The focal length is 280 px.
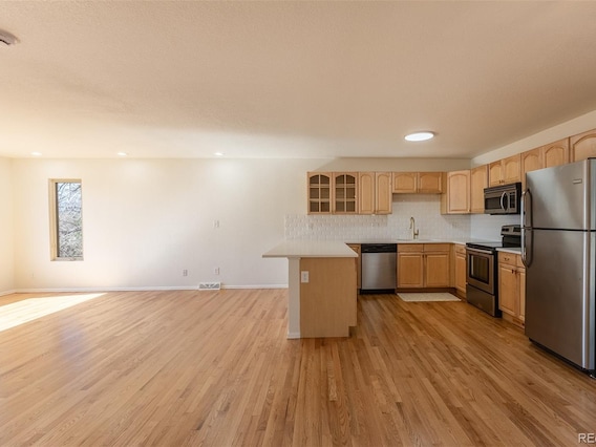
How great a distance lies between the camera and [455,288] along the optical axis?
4679mm

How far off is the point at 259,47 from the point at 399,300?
391 cm

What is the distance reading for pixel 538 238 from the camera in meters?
2.57

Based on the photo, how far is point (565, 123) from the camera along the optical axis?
3.15 meters

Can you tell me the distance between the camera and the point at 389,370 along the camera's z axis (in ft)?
7.60

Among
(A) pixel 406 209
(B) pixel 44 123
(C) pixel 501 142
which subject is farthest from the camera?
(A) pixel 406 209

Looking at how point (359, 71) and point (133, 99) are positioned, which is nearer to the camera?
point (359, 71)

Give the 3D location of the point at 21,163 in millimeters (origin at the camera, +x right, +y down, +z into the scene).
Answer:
(-5033, -1102, 5371)

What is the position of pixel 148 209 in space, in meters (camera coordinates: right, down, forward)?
(-2.77, -0.26, 5.37)

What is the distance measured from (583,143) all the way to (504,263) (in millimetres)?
1535

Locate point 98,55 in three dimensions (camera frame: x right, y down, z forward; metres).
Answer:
(-1.36, -1.15, 1.98)

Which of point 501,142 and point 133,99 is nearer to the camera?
point 133,99

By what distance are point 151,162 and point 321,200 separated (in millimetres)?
3242

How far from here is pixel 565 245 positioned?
90.2 inches

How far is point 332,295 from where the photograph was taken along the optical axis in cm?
309

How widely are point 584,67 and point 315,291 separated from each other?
2943 mm

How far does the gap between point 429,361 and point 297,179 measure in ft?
12.1

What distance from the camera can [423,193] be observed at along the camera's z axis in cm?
518

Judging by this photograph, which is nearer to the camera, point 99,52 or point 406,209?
point 99,52

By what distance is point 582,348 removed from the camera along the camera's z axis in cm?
215

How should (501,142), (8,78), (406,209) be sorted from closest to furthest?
(8,78), (501,142), (406,209)

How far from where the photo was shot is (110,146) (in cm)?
448

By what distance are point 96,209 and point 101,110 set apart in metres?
3.04
